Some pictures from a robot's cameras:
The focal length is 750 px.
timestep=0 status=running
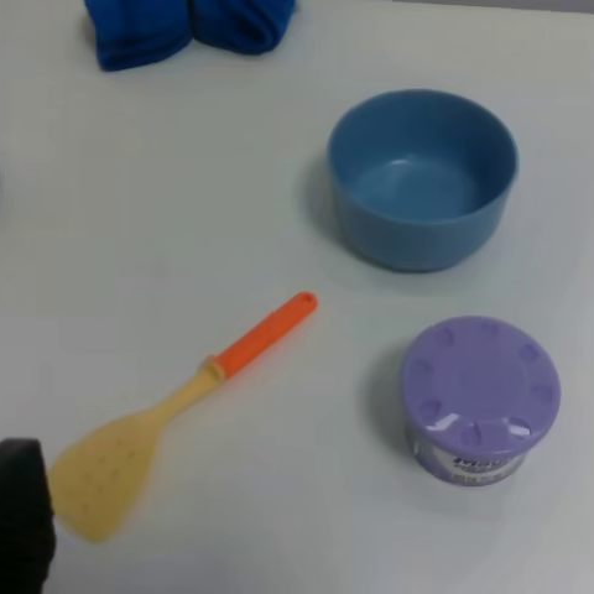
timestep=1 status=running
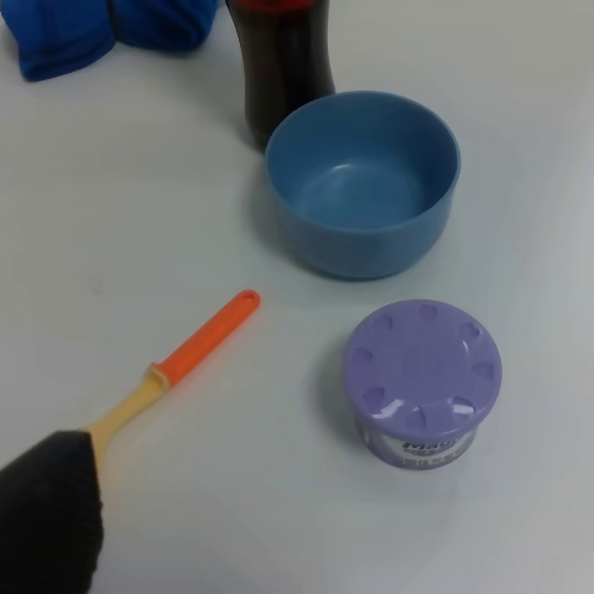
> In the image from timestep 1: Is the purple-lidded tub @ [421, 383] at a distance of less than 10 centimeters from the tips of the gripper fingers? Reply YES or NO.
NO.
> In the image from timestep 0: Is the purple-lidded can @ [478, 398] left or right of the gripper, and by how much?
Right 6.1 centimeters.
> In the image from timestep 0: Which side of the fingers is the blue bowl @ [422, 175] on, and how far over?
Right 5.4 centimeters.
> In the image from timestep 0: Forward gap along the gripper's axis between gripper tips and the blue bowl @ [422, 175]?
Approximately 39.3 centimeters.
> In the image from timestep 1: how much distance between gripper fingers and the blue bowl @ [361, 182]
Approximately 38.8 centimeters.
